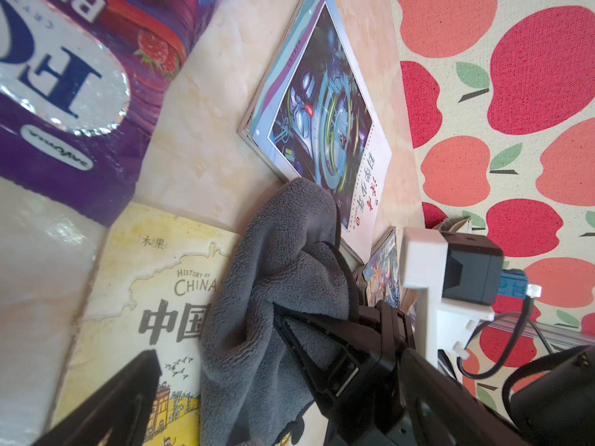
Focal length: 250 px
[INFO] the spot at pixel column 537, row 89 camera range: 44.3 cm
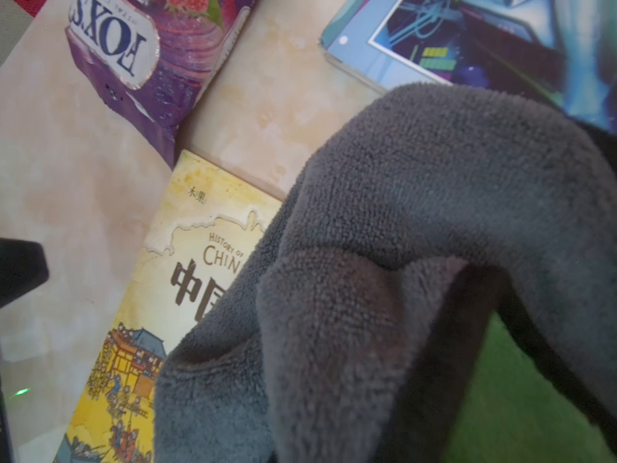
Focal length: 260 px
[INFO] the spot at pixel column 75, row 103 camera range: 20.8 cm
